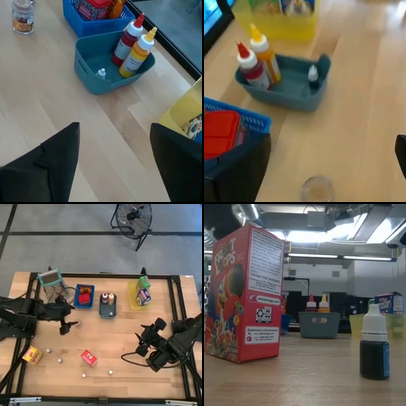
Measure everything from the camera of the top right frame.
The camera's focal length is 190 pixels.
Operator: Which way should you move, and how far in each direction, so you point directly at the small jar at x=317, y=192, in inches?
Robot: Left: 0.3 inches / down: 6.0 inches.
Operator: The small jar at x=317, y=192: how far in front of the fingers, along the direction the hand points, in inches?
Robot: About 4.9 inches.
